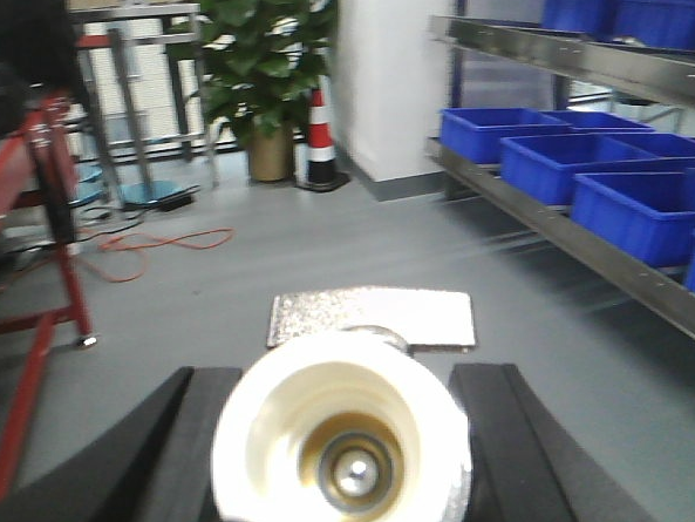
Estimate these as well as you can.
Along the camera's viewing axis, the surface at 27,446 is 60.3 inches out.
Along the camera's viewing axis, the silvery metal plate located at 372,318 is 10.9 inches out.
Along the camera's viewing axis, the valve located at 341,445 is 4.4 inches out.
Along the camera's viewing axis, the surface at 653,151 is 89.4 inches out.
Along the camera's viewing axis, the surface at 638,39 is 77.0 inches out.
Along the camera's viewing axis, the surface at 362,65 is 102.0 inches out.
